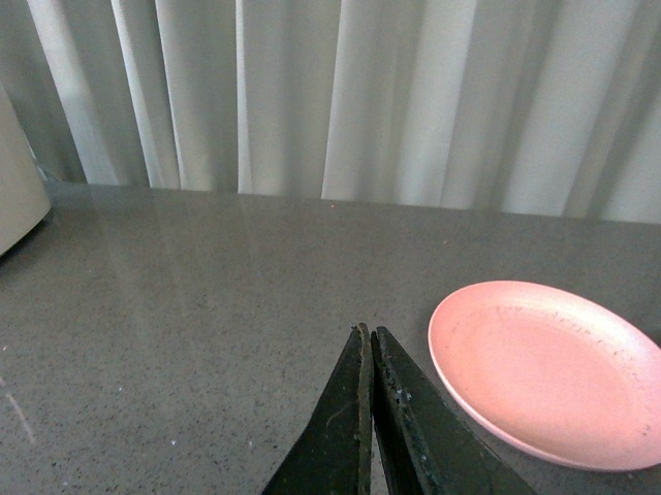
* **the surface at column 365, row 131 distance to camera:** 66.7 cm
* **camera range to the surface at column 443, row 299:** 49.4 cm
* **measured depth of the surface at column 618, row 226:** 66.8 cm
